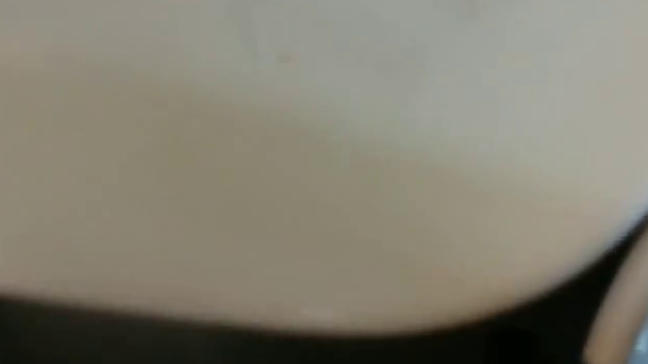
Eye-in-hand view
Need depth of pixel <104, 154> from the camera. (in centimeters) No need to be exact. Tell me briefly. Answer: The depth of pixel <104, 154> is 11 centimeters.
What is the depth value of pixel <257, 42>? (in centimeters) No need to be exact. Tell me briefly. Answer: Seen from the camera, pixel <257, 42> lies at a depth of 11 centimeters.
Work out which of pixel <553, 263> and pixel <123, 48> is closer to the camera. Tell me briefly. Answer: Weighing pixel <553, 263> against pixel <123, 48> for camera distance, the nearer is pixel <123, 48>.
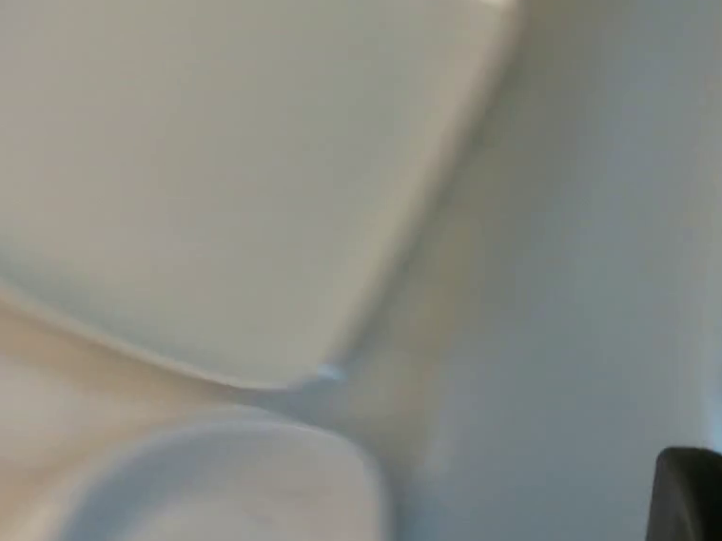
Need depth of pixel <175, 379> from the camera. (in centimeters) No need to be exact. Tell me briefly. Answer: The depth of pixel <175, 379> is 33 centimeters.
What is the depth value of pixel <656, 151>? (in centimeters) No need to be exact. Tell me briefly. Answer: Seen from the camera, pixel <656, 151> lies at a depth of 34 centimeters.
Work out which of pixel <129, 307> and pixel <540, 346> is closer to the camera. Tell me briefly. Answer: Weighing pixel <129, 307> against pixel <540, 346> for camera distance, the nearer is pixel <129, 307>.
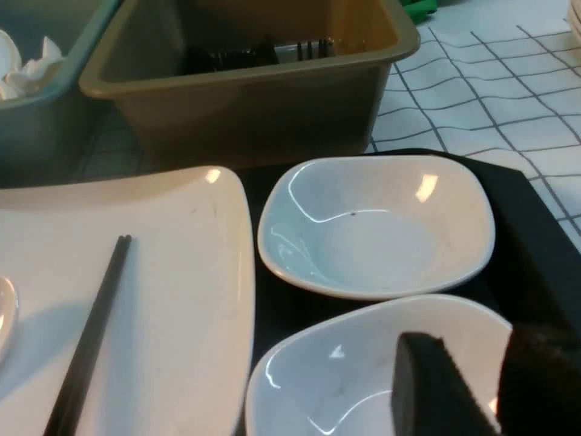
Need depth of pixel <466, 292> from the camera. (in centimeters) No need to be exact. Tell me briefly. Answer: The depth of pixel <466, 292> is 31 centimeters.
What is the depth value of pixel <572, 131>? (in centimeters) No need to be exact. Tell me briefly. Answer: Seen from the camera, pixel <572, 131> lies at a depth of 44 centimeters.
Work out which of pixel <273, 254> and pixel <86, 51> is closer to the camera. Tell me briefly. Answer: Weighing pixel <273, 254> against pixel <86, 51> for camera distance, the nearer is pixel <273, 254>.
